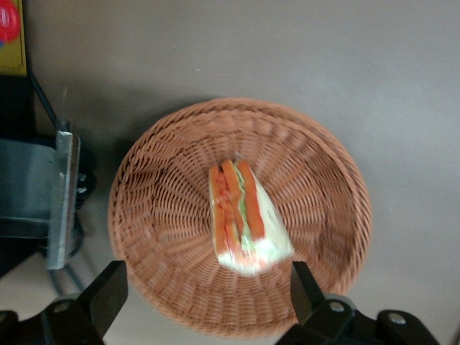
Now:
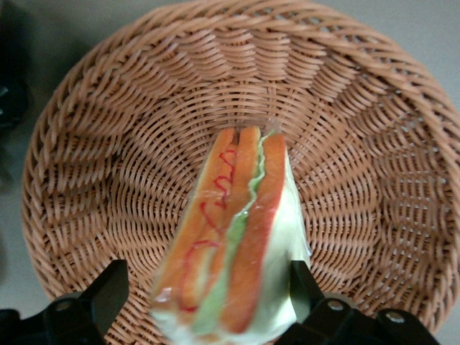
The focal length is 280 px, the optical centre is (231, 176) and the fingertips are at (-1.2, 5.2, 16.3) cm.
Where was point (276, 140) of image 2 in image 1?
[243, 164]
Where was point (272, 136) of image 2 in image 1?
[241, 162]
